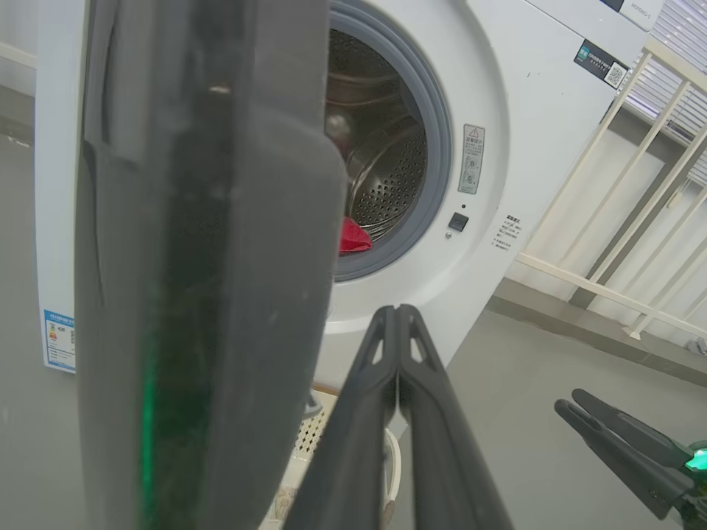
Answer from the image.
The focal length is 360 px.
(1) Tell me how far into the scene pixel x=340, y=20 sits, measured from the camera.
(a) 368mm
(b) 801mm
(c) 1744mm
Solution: a
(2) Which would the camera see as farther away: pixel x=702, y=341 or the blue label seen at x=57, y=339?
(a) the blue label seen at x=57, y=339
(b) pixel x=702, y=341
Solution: b
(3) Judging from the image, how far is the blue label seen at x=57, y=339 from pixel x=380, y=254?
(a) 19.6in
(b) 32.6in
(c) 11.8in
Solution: a
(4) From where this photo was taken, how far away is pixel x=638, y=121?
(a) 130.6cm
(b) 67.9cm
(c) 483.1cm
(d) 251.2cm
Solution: a
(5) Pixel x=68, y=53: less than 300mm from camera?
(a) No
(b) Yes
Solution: a
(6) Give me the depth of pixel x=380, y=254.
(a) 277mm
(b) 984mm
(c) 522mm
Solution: c
